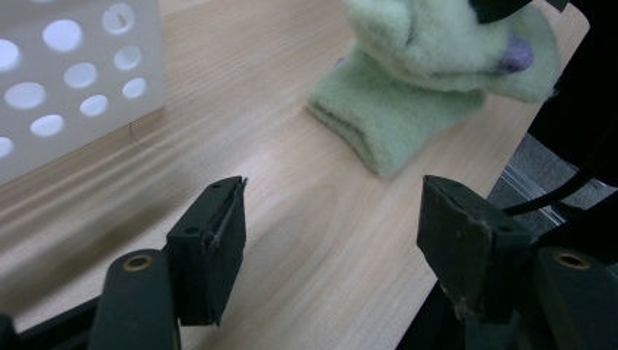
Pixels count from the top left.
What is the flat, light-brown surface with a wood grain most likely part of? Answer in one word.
Table
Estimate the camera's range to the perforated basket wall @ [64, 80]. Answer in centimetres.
Around 9.3 centimetres.
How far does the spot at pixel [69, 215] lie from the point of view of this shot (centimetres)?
It's roughly 11.1 centimetres from the lens.
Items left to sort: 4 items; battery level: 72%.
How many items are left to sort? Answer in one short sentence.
There are 4 items left to sort.
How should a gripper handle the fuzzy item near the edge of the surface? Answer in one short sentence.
Pinch a fold of the soft fabric gently and lift it slowly so it doesn't snag or slip off the edge.
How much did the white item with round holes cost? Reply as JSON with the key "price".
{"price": "can't tell from the photo"}
